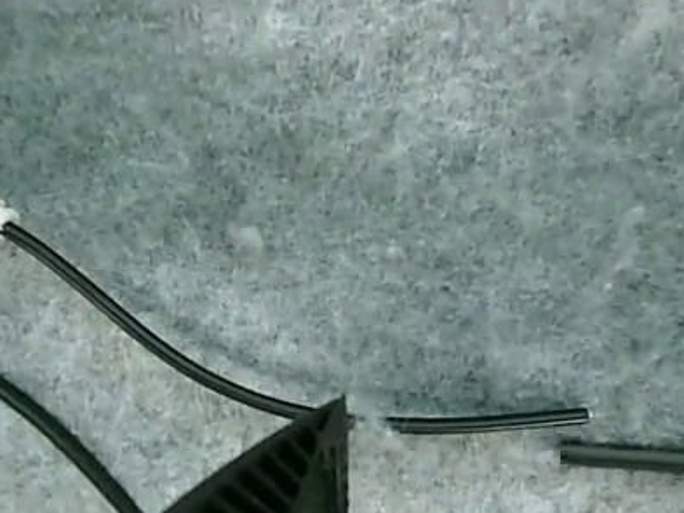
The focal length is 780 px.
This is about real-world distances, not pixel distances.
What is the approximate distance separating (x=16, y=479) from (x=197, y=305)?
0.062 meters

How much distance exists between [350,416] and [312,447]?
5.5cm

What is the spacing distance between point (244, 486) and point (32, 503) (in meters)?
0.105

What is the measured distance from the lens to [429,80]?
156mm

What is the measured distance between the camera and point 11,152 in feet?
0.561

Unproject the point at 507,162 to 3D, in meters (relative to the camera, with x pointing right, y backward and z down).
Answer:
(0.033, -0.156, -0.019)

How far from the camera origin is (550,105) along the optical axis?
0.502ft

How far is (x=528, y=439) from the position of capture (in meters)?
0.165

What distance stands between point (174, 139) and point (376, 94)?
0.042 m

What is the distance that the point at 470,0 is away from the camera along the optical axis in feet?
0.500

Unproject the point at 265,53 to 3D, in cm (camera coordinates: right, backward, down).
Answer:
(-1.5, -16.0, -4.0)

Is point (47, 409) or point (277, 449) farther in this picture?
point (47, 409)

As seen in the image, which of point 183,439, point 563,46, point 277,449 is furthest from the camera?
point 183,439

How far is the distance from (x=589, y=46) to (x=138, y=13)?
3.47 inches

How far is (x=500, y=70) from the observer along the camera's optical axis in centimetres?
15.3

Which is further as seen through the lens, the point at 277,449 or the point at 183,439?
the point at 183,439

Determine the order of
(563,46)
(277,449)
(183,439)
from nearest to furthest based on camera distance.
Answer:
(277,449) < (563,46) < (183,439)

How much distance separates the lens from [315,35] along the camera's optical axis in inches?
6.21

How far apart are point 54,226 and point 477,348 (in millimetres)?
93

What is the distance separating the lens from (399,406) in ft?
0.549

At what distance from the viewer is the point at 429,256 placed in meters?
0.161

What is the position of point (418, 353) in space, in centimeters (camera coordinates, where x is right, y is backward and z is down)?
(1.6, -16.5, 2.1)
